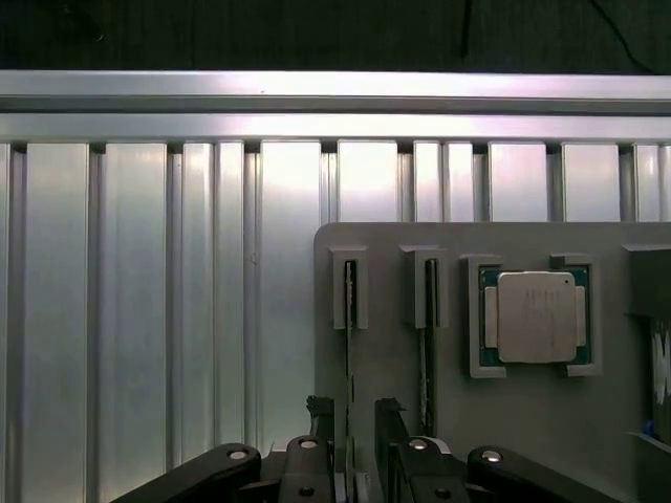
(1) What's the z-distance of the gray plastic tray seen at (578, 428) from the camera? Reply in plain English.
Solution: Its depth is about 8.1 inches.
